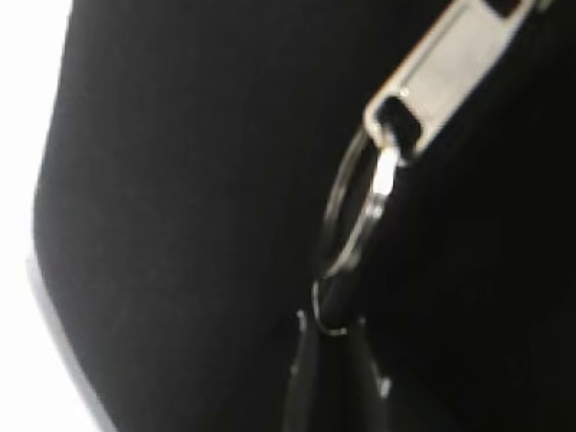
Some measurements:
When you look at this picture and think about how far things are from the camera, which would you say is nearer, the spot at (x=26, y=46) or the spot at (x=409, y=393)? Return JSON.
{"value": "spot at (x=409, y=393)"}

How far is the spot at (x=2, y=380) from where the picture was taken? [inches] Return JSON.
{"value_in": 6.6}

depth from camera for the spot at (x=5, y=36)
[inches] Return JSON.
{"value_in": 9.7}

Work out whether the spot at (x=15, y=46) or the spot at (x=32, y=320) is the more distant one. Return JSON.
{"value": "spot at (x=15, y=46)"}

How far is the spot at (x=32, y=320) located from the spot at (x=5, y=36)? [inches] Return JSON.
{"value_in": 4.6}

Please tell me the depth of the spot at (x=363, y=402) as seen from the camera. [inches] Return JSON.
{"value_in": 3.5}

